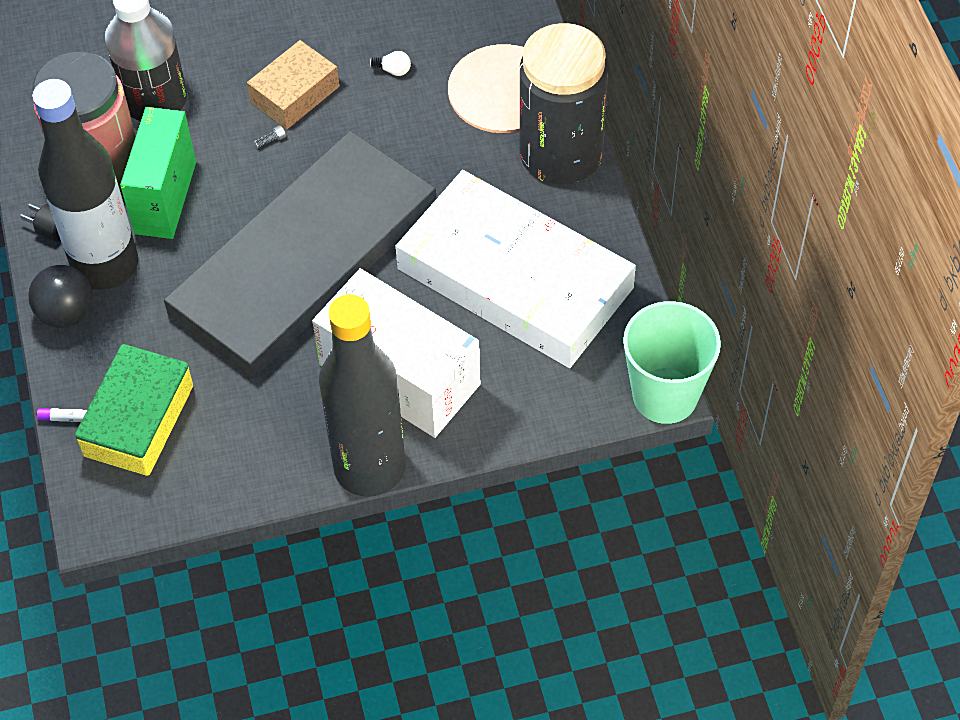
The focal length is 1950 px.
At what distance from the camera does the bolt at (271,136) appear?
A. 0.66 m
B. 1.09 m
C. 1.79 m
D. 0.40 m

C.

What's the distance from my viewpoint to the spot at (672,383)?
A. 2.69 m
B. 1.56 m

B.

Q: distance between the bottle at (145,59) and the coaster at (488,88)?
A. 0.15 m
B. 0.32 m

B.

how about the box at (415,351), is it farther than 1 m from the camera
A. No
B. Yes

B.

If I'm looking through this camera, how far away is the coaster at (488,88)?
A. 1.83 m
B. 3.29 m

A.

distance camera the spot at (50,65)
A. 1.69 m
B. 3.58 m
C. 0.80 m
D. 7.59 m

A.

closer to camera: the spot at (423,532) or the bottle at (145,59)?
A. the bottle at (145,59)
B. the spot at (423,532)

A.

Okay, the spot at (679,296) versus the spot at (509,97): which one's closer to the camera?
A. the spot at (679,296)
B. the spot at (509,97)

B.

